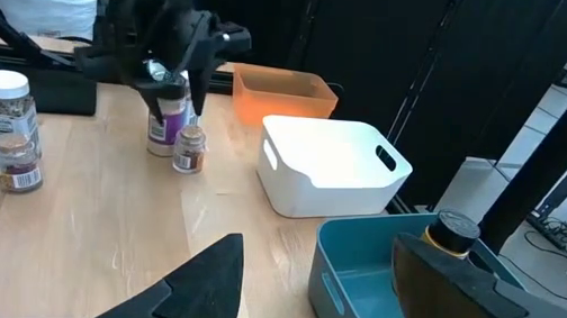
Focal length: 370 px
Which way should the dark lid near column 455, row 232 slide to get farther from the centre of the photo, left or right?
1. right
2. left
1.
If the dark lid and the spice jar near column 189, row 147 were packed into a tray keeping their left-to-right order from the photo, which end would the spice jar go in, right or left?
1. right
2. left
2.
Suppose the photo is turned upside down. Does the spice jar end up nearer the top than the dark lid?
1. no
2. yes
1.
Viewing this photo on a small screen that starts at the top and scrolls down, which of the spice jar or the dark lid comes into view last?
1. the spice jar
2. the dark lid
2.
